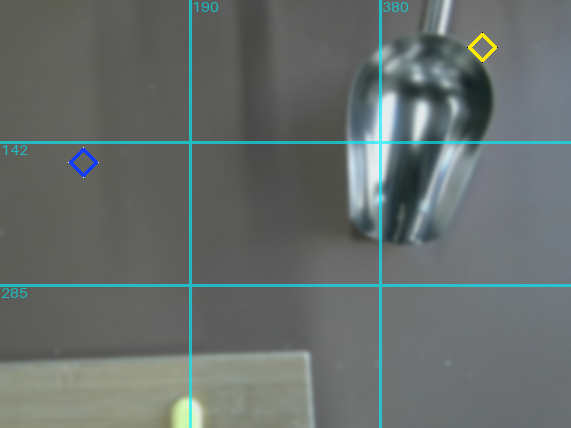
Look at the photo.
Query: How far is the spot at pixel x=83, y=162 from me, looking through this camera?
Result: 38.7 cm
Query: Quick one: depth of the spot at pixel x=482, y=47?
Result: 35.0 cm
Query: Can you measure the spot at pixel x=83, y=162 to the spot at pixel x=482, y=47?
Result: 32.9 cm
